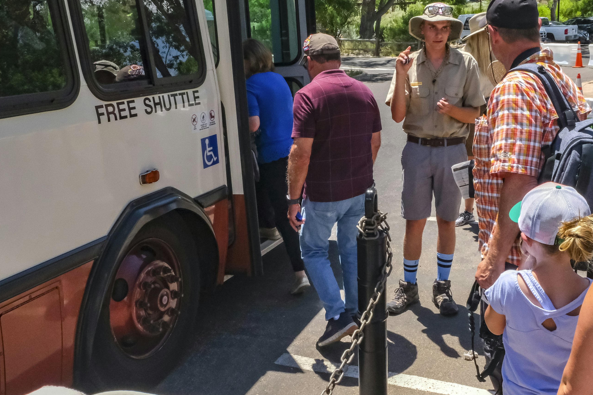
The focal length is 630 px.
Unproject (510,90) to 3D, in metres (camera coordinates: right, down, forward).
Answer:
(0.83, -0.42, 2.42)

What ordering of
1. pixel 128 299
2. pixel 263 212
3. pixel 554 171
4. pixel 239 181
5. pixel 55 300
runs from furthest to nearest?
pixel 263 212, pixel 239 181, pixel 128 299, pixel 55 300, pixel 554 171

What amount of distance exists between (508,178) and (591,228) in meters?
0.58

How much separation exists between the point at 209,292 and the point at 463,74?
217cm

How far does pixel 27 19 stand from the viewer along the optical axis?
270 cm

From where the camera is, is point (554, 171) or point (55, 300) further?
point (55, 300)

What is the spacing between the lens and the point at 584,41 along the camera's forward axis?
34504mm

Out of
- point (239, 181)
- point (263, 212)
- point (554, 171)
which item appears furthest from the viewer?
point (263, 212)

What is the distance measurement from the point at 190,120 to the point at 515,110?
75.7 inches

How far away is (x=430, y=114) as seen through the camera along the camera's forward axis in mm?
4158

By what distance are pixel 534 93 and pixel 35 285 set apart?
7.03 ft

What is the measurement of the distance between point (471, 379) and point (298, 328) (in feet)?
3.93

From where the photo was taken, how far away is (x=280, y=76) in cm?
457

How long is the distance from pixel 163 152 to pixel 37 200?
2.89ft

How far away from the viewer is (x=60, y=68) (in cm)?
283

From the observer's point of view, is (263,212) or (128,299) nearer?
(128,299)

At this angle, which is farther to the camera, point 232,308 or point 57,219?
point 232,308

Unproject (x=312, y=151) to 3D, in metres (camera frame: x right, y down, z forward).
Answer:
(0.10, -0.27, 3.69)

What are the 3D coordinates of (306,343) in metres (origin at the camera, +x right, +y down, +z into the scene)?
(0.06, 0.92, 4.02)

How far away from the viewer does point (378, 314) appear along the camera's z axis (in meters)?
2.39

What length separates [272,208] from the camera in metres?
4.81

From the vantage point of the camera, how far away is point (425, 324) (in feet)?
13.7

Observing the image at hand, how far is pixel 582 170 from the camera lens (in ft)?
7.39
